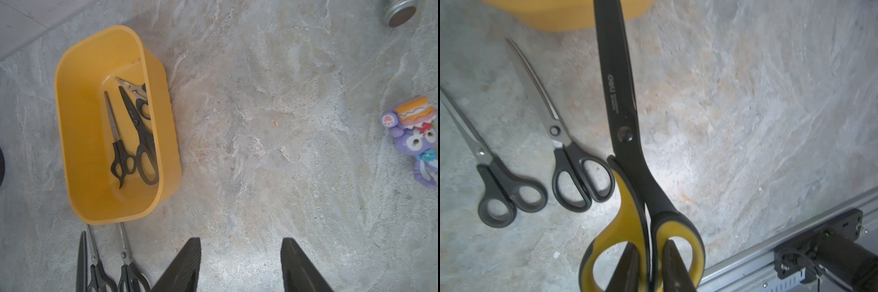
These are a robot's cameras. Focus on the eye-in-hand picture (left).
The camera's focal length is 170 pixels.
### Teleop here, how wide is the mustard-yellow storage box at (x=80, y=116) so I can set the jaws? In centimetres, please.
Looks like 16.9 centimetres.

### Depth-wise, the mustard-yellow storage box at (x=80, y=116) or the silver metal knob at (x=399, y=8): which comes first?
That's the silver metal knob.

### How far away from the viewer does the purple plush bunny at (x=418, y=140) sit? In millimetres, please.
It's 183 millimetres away.

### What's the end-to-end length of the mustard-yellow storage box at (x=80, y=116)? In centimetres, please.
It measures roughly 24.9 centimetres.

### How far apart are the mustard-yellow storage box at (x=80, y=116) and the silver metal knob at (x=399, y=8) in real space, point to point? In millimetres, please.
Just about 462 millimetres.

